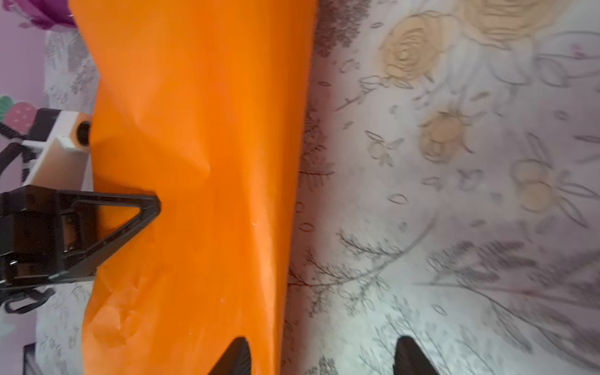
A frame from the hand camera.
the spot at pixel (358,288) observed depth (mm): 151
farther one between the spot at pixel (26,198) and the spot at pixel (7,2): spot at pixel (7,2)
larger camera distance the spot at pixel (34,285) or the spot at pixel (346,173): spot at pixel (34,285)
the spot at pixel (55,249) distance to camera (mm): 258
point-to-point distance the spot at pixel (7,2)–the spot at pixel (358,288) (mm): 570
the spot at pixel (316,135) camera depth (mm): 168
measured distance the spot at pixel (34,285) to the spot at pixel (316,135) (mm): 242
